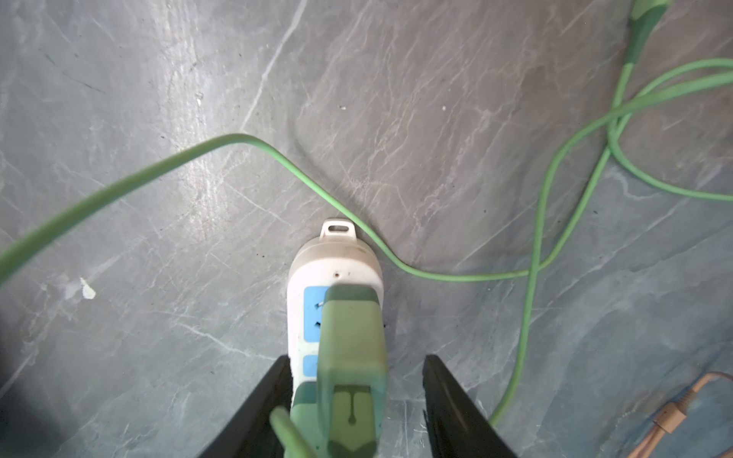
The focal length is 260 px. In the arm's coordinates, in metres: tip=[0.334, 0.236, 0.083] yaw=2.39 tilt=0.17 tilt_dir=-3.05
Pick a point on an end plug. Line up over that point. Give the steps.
End plug: at (352, 336)
Spot straight below the gripper: (359, 368)
Gap right in the image: about -0.001 m
Gap up in the image: about 0.004 m
Image right, in the arm's axes = (cos(yaw), sin(yaw)) = (cos(2.39), sin(2.39)) = (-0.731, 0.683)
Image up, in the arm's axes = (-sin(yaw), cos(yaw)) = (-0.683, -0.731)
Move = gap right * image right + gap up * image up = -0.001 * (-0.731, 0.683) + 0.004 * (-0.683, -0.731) = (-0.002, -0.004) m
Target = tip + move = (0.334, 0.236) + (-0.002, -0.004) = (0.332, 0.232) m
Length of the move = sqrt((-0.002)^2 + (-0.004)^2) = 0.004 m
Lined up to begin with (within 0.02 m)? 0.004 < 0.02, so yes
